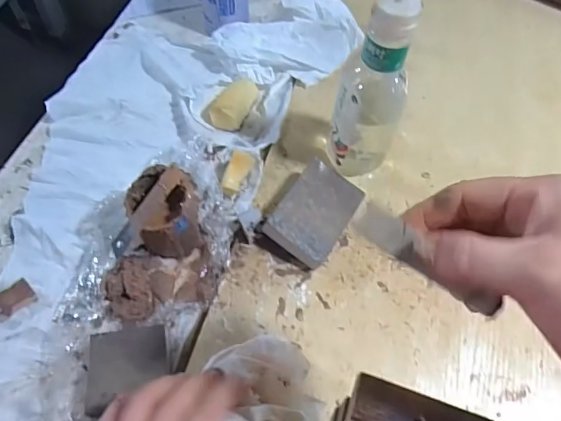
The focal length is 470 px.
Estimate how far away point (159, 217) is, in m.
0.43
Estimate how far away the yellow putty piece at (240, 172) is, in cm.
51.9
